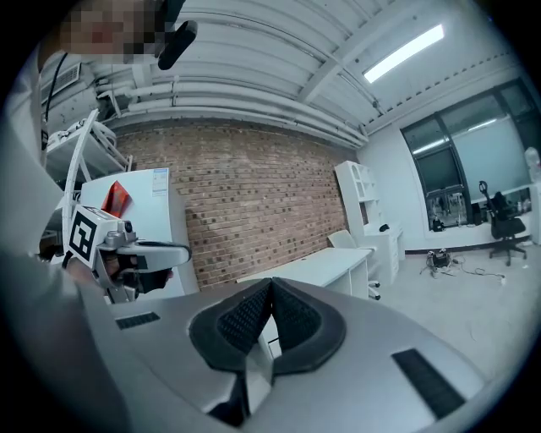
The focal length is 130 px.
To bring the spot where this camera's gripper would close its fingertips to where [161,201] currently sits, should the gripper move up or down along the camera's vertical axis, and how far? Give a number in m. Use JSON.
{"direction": "up", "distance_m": 0.114}

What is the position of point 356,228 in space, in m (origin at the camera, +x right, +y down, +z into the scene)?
(1.293, 0.199, 1.762)

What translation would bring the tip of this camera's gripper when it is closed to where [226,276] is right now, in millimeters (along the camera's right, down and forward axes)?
(-413, 511, 968)

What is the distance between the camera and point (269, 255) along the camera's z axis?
4.227 ft

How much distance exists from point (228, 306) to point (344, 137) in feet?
9.398

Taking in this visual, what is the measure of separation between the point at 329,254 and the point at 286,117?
187.8 centimetres

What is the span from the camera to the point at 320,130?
6.077 ft

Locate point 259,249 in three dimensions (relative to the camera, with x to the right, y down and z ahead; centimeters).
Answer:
(-13.5, 33.4, 125.3)

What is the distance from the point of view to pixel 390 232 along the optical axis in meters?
1.394

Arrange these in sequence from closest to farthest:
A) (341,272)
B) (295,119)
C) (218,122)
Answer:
(341,272) → (218,122) → (295,119)

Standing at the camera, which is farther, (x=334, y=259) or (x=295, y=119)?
(x=295, y=119)

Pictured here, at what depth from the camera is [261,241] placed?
50.33 inches

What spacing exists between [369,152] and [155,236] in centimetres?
366.6

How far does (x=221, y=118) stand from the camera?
4.214ft

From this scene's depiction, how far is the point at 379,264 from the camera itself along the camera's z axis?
1316 mm

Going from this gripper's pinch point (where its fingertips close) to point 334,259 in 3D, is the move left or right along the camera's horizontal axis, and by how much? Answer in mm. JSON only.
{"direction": "right", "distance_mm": 618}

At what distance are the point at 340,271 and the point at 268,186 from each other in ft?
3.587

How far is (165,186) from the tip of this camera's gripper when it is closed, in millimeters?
615

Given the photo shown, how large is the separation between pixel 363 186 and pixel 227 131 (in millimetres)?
2120

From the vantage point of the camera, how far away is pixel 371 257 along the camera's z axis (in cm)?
154.7

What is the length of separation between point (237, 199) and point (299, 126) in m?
1.457

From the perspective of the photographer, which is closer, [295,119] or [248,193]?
[248,193]

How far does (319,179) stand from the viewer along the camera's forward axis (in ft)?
5.961

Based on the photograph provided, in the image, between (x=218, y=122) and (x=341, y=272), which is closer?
(x=341, y=272)

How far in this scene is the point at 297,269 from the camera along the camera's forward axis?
3.716 ft

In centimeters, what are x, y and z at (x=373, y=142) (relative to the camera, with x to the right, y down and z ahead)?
(227.6, -166.1, 220.5)

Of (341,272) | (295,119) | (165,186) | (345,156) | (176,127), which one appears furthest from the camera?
(345,156)
